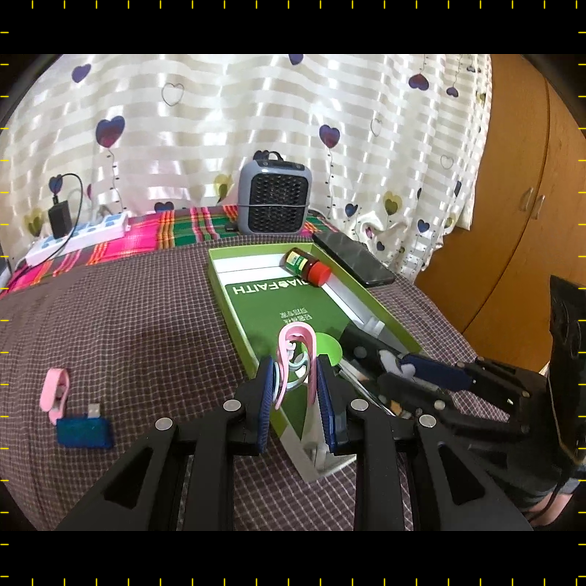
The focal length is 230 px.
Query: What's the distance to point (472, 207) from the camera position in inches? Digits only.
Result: 23.5
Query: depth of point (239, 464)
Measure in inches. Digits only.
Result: 4.6
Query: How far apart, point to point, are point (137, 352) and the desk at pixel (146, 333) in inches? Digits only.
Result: 0.9
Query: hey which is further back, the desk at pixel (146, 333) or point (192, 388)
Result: desk at pixel (146, 333)
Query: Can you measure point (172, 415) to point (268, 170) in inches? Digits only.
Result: 12.5
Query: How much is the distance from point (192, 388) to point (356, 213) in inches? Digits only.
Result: 24.8
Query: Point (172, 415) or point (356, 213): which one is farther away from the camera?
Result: point (356, 213)
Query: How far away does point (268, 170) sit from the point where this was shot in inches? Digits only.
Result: 11.2
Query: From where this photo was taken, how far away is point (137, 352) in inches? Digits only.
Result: 6.4
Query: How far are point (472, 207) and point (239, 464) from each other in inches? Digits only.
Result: 38.8
